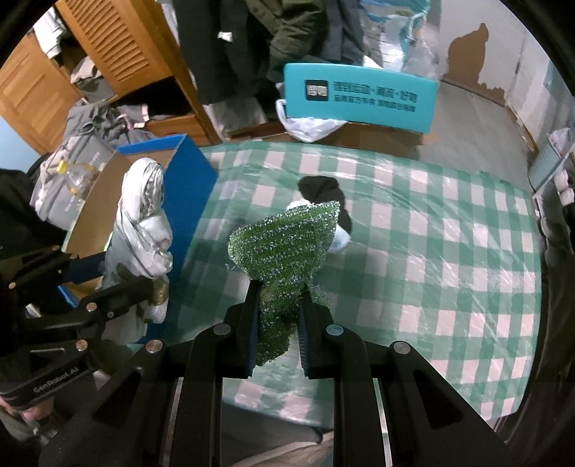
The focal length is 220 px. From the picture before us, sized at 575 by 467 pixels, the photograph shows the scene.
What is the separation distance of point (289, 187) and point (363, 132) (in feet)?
0.944

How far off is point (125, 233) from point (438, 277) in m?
0.354

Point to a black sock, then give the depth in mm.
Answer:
(321, 190), 293 mm

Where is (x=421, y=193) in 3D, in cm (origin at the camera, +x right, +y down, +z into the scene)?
(22.1, -6.1, 28.9)

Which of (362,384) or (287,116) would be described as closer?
(362,384)

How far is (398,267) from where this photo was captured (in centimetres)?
26.9

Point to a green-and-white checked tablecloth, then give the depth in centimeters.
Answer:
[431,251], 26.4 centimeters

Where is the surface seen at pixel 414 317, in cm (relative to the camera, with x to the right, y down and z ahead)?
(17.9, 11.2, 23.6)

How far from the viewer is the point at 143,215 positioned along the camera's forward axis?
0.128 metres

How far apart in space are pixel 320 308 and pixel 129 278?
12.0 centimetres

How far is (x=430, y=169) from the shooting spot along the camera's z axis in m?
0.286

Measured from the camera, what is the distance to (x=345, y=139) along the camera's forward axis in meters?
0.513

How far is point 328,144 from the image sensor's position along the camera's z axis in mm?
534

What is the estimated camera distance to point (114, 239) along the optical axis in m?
0.120

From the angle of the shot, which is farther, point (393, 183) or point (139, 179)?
point (393, 183)

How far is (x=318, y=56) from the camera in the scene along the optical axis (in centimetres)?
38.8

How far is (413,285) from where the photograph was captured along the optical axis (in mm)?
255

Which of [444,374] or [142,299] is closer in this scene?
[142,299]

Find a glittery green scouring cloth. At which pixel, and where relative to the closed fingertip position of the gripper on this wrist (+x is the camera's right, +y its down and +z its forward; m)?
[287, 240], offset (0.003, -0.032, -0.023)

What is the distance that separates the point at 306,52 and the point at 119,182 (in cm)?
49.6
